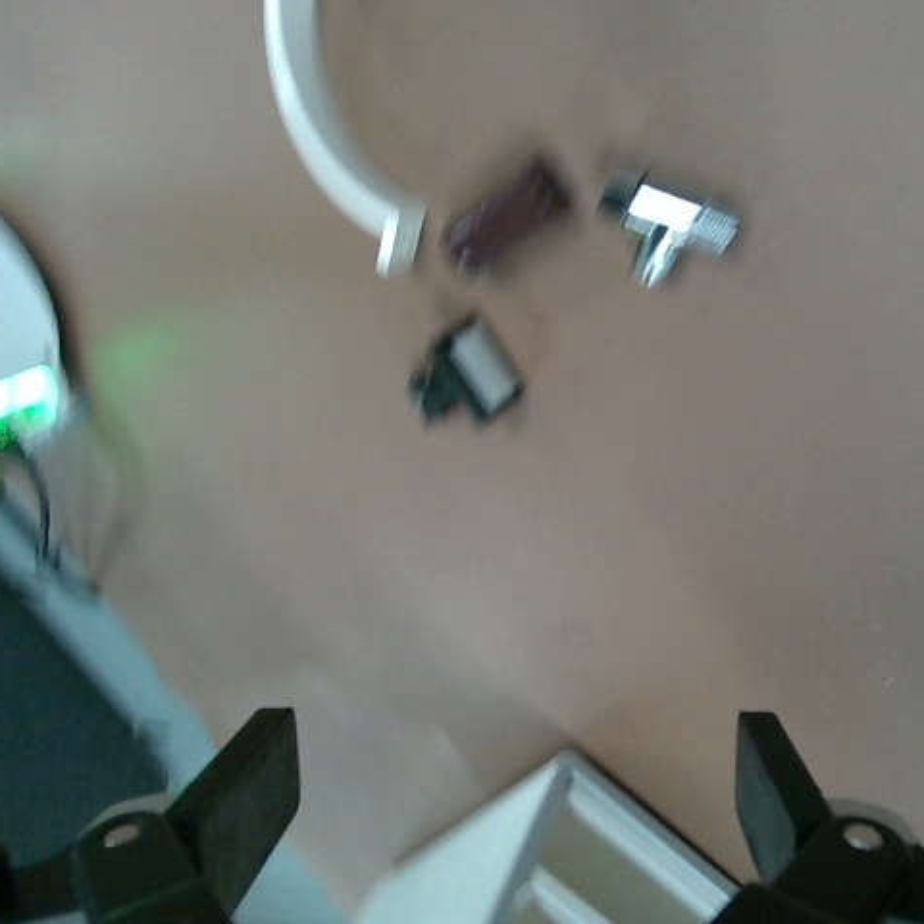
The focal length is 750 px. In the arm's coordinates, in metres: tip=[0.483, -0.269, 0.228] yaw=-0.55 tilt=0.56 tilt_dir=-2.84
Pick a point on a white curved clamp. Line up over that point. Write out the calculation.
White curved clamp: pixel (351, 181)
Spot straight below the gripper: (729, 378)
Error right in the image ≈ -0.190 m
Error up in the image ≈ 0.084 m
Image right, in the arm's axes = (cos(yaw), sin(yaw)) = (cos(-0.55), sin(-0.55)) = (0.853, -0.523)
Image up, in the arm's axes = (-sin(yaw), cos(yaw)) = (0.523, 0.853)
Move = error right × image right + error up × image up = -0.190 × (0.853, -0.523) + 0.084 × (0.523, 0.853) = (-0.118, 0.171) m
Target = tip + move = (0.483, -0.269) + (-0.118, 0.171) = (0.365, -0.098) m
Length of the move = √((-0.118)² + 0.171²) = 0.208 m
Already lined up (within 0.02 m)? 0.208 ≥ 0.02, so no
